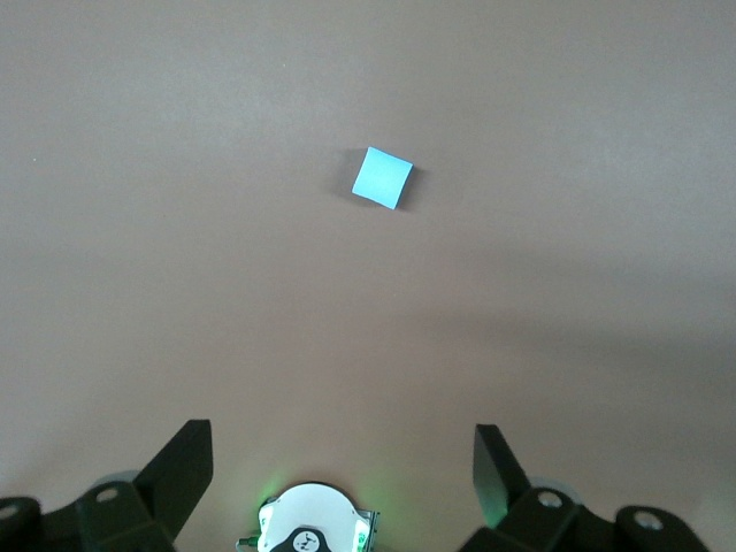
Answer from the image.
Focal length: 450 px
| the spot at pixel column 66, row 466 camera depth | 29.7 inches |
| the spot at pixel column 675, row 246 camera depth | 24.6 inches |
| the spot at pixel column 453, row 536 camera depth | 29.6 inches |
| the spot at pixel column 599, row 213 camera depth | 24.4 inches |
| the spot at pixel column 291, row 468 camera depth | 29.0 inches |
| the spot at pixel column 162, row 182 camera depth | 25.2 inches |
